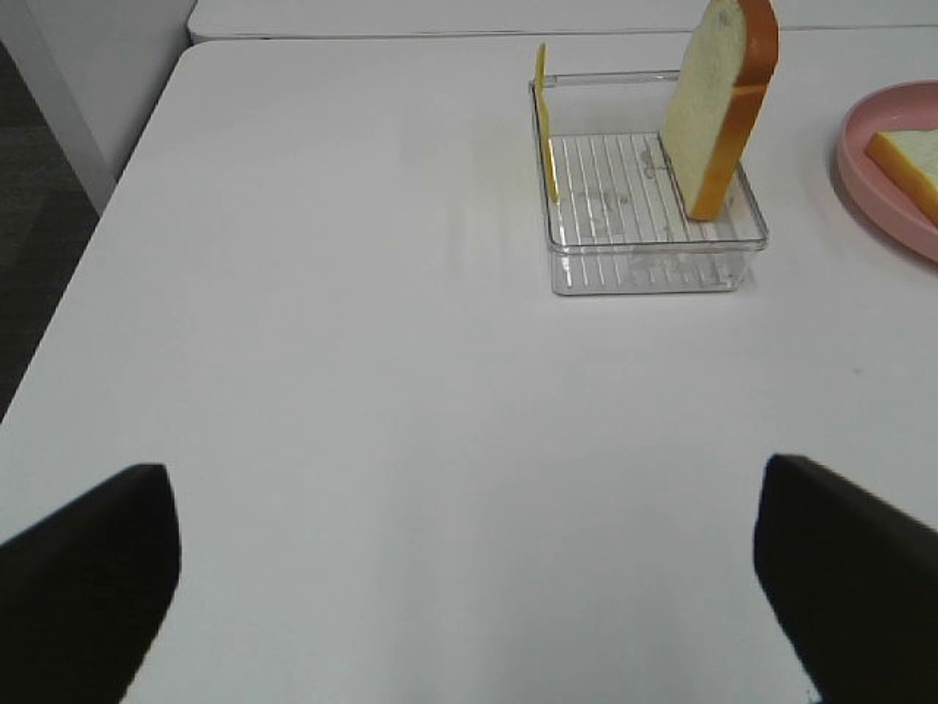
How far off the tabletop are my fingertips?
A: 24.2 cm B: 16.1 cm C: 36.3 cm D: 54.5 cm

A: 24.2 cm

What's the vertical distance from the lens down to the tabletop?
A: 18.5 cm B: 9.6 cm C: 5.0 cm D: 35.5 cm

D: 35.5 cm

